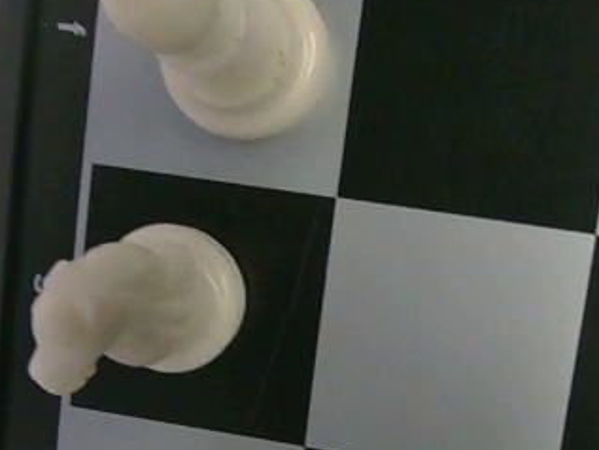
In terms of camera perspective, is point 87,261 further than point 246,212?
No

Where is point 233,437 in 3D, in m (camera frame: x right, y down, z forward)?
(-0.008, 0.027, 0.105)

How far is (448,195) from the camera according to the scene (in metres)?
0.10

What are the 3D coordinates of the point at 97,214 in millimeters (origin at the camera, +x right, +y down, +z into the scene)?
(-25, -1, 109)

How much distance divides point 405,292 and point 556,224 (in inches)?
0.79

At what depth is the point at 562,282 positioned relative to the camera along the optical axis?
0.10 m

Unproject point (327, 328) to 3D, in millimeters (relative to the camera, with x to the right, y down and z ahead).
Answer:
(4, 13, 102)

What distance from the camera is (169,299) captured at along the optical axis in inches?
3.66

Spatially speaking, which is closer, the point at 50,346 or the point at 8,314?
the point at 50,346

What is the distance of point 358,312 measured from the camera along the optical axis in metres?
0.10

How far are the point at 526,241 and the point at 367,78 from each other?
2.7 cm

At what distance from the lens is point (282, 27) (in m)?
0.09

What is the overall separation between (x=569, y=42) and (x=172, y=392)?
0.07 m

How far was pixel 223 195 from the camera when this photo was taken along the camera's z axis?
0.345ft

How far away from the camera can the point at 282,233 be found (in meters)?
0.10

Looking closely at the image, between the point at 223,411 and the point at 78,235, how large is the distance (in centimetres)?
2.9

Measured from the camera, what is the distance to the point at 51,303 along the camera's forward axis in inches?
3.24

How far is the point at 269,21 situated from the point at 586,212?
0.04 m

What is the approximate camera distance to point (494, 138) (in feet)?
0.32

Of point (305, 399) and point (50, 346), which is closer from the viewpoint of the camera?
point (50, 346)

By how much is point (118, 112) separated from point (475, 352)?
5.4 centimetres
